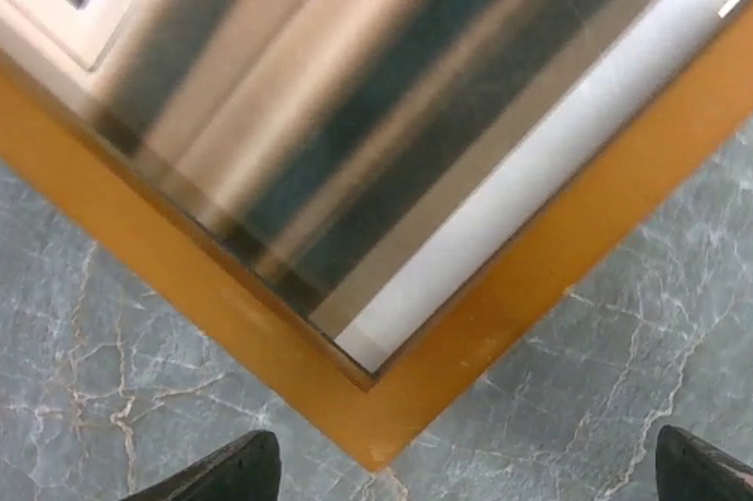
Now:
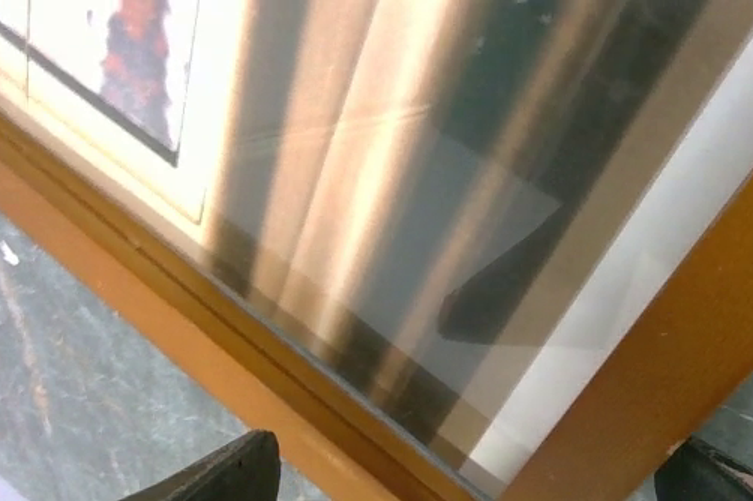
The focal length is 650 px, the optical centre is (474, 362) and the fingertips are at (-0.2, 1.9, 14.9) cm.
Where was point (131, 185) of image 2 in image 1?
[2, 10]
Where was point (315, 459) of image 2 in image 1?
[230, 315]
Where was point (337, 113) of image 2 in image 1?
[297, 7]
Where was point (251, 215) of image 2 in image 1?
[165, 76]
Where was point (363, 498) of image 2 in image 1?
[277, 352]
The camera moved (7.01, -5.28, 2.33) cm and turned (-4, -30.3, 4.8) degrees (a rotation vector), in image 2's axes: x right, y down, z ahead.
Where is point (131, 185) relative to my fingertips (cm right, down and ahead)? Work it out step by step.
Same point in image 1: (2, 10)
Lens distortion: small
Corrected for the turn = (2, 10) rotated by (4, 30.3, -4.8) degrees = (379, 48)
Shift in x = 379 − 131 = 248 px
Pixels from centre = 379 − 474 = -95 px
Depth = (focal length × move right − pixels from centre × move ahead) ÷ shift = (650 × 7.01 − (-95) × 2.33) ÷ 248 = (4556.5 − (-221.35)) ÷ 248 = 4777.85 ÷ 248 = 19.3 cm
Right of the camera = (x − centre x) × depth ÷ focal length = (131 − 474) × 19.3 ÷ 650 = -10.2 cm
Down from the camera = (y − centre y) × depth ÷ focal length = (185 − 362) × 19.3 ÷ 650 = -5.3 cm
Offset = (right, down, depth) − fingertips = (-10.2, -5.3, 19.3) − (-0.2, 1.9, 14.9) = (-10.0, -7.2, 4.4) cm
Between the fingers? no
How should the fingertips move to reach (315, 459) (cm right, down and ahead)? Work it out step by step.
Same point in image 1: (230, 315)
Lens distortion: small
Corrected for the turn = (230, 315) rotated by (4, 30.3, -4.8) degrees = (580, 277)
Shift in x = 580 − 315 = 265 px
Pixels from centre = 580 − 474 = 106 px
Depth = (focal length × move right − pixels from centre × move ahead) ÷ shift = (650 × 7.01 − 106 × 2.33) ÷ 265 = (4556.5 − 246.98) ÷ 265 = 4309.52 ÷ 265 = 16.3 cm
Right of the camera = (x − centre x) × depth ÷ focal length = (315 − 474) × 16.3 ÷ 650 = -4.0 cm
Down from the camera = (y − centre y) × depth ÷ focal length = (459 − 362) × 16.3 ÷ 650 = 2.4 cm
Offset = (right, down, depth) − fingertips = (-4.0, 2.4, 16.3) − (-0.2, 1.9, 14.9) = (-3.8, 0.5, 1.4) cm
Between the fingers? maybe
